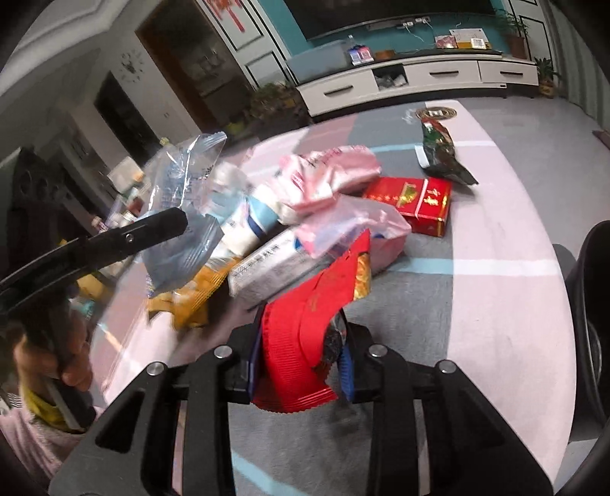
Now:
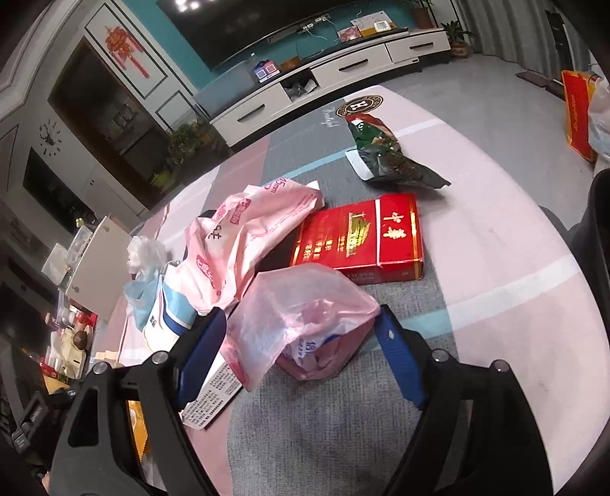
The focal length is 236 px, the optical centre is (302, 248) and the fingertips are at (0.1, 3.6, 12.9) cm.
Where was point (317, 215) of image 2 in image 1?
[383, 179]
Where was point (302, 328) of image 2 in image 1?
[366, 219]
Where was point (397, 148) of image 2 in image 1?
[452, 152]
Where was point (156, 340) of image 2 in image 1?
[235, 237]
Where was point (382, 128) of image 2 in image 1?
[445, 135]
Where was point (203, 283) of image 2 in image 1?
[293, 194]
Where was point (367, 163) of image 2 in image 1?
[427, 156]
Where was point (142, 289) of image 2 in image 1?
[224, 200]
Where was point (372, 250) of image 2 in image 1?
[414, 207]
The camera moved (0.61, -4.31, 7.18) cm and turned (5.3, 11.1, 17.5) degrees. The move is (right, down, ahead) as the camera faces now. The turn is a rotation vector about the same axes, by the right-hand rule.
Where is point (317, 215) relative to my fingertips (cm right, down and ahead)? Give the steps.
In image 1: (383, 179)
Lens distortion: too large to triangulate
Depth: about 18.1 cm
Right of the camera = (x - centre x) * depth / focal length = (317 - 302) * 18.1 / 236 = 1.2 cm
Down from the camera = (y - centre y) * depth / focal length = (215 - 248) * 18.1 / 236 = -2.5 cm
From the fingertips = (right, down, depth) - fingertips = (1.2, -2.5, 18.1) - (0.1, 3.6, 12.9) = (1.1, -6.1, 5.2) cm
Would closing now pinch that exact spot? no
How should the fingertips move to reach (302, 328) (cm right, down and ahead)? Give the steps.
In image 1: (366, 219)
Lens distortion: small
Corrected for the turn = (366, 219) rotated by (-5.3, -11.1, -17.5) degrees = (311, 231)
Disparity in y = 231 - 328 = -97 px
Pixels from centre = 231 - 248 = -17 px
Depth = (focal length * move down - pixels from centre * move ahead) / disparity = (236 * (-4.31) - (-17) * 7.18) / (-97) = (-1017.16 - (-122.06)) / (-97) = -895.1 / (-97) = 9.2 cm
Right of the camera: about 0.0 cm
Down from the camera: about 3.3 cm
From the fingertips = (right, down, depth) - fingertips = (0.0, 3.3, 9.2) - (0.1, 3.6, 12.9) = (-0.1, -0.3, -3.7) cm
Would closing now pinch that exact spot? maybe
